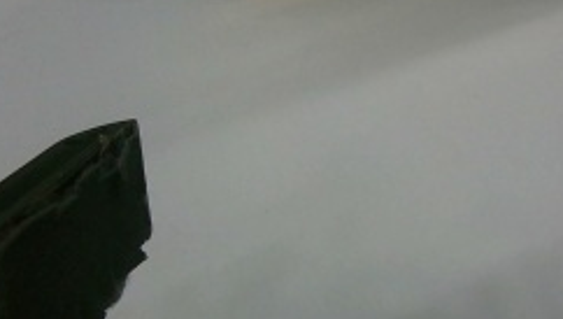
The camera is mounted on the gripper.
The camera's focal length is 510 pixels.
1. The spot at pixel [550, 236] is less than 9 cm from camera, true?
no
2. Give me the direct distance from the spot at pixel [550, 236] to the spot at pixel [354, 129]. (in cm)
Just about 9.5 cm.
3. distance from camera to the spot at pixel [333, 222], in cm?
20.1 cm or so.
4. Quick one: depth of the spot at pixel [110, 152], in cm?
Around 8.2 cm.
